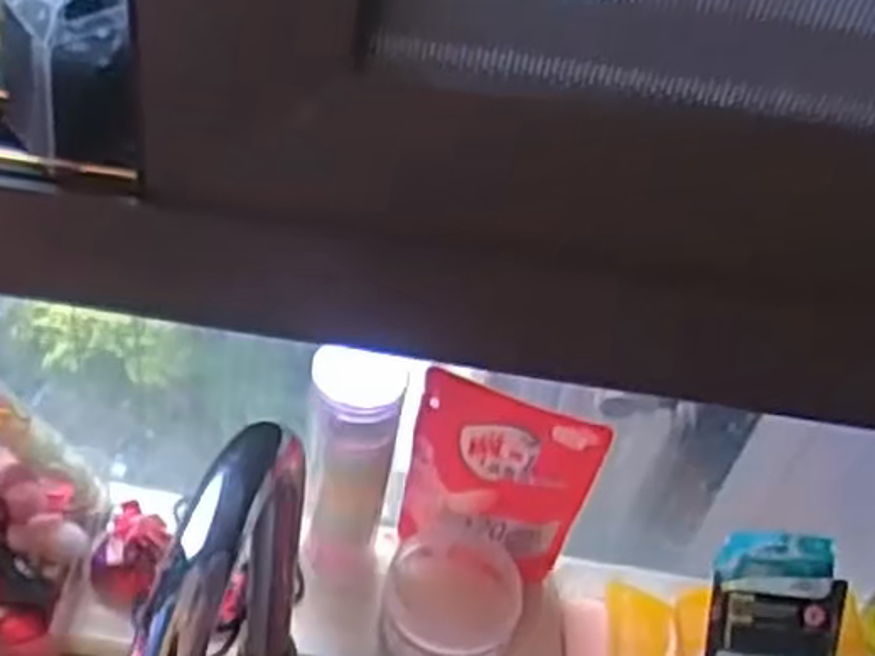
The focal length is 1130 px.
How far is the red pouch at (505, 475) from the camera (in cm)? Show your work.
Edge pixels: (412, 440), (587, 499)
True size ≈ 11.4 cm
Apparent size = √((587 − 412)² + (499 − 440)²) = 185 px
Distance from the camera = focal length × true size ÷ apparent size = 1130 × 11.4 ÷ 185 = 69.6 cm
